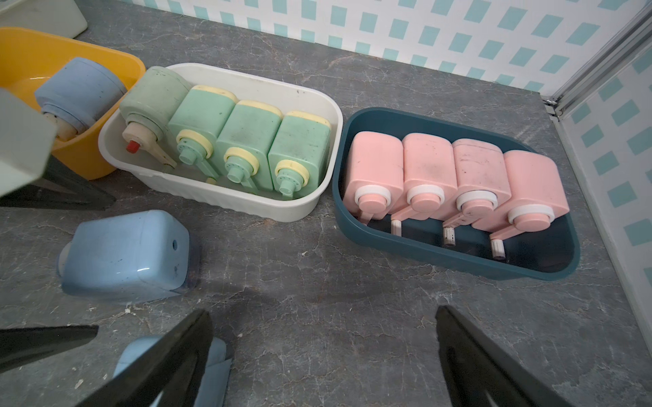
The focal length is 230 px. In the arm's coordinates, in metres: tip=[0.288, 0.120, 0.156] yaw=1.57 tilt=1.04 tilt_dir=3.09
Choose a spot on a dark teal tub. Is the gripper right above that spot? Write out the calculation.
Dark teal tub: at (542, 253)
Going straight down, the gripper lands at: (309, 342)
Gap right in the image ≈ 0.244 m
Gap up in the image ≈ 0.076 m
Image right, in the arm's axes = (cos(yaw), sin(yaw)) = (cos(1.57), sin(1.57)) = (0.001, 1.000)
Image up, in the arm's axes = (-sin(yaw), cos(yaw)) = (-1.000, 0.001)
Move = gap right × image right + gap up × image up = 0.244 × (0.001, 1.000) + 0.076 × (-1.000, 0.001) = (-0.076, 0.244) m
New position = tip + move = (0.288, 0.120) + (-0.076, 0.244) = (0.212, 0.364) m
Length of the move = √((-0.076)² + 0.244²) = 0.256 m
Lined up (within 0.02 m)? 0.256 ≥ 0.02, so no
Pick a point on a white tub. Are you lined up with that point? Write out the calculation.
White tub: at (288, 96)
Going straight down, the gripper lands at: (309, 342)
Gap right in the image ≈ -0.038 m
Gap up in the image ≈ 0.263 m
Image right, in the arm's axes = (cos(yaw), sin(yaw)) = (cos(1.57), sin(1.57)) = (0.001, 1.000)
Image up, in the arm's axes = (-sin(yaw), cos(yaw)) = (-1.000, 0.001)
Move = gap right × image right + gap up × image up = -0.038 × (0.001, 1.000) + 0.263 × (-1.000, 0.001) = (-0.263, -0.038) m
New position = tip + move = (0.288, 0.120) + (-0.263, -0.038) = (0.025, 0.082) m
Length of the move = √((-0.263)² + (-0.038)²) = 0.266 m
Lined up (within 0.02 m)? 0.266 ≥ 0.02, so no
